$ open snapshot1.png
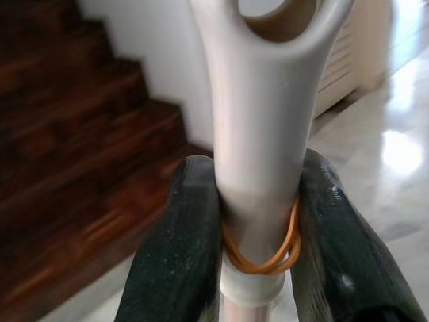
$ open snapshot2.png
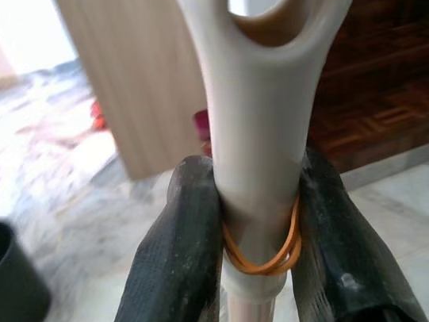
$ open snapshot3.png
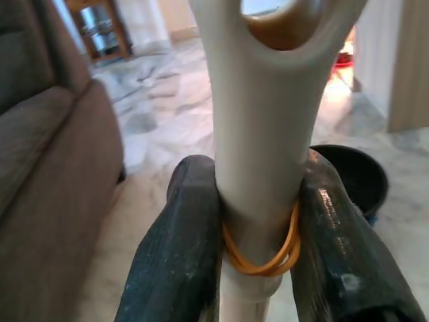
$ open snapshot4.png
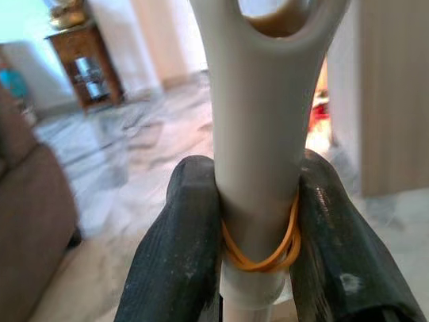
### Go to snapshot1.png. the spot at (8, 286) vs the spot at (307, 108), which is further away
spot at (8, 286)

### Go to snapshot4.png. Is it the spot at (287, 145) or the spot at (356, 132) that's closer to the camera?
spot at (287, 145)

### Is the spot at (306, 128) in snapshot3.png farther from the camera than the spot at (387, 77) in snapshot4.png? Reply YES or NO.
NO

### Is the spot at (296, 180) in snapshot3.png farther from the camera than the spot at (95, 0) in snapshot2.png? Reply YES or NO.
NO

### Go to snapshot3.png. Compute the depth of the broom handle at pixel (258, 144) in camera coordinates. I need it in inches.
2.5

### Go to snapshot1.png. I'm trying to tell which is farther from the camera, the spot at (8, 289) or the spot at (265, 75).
spot at (8, 289)

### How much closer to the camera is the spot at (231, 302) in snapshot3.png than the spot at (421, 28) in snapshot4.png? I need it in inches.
28.3

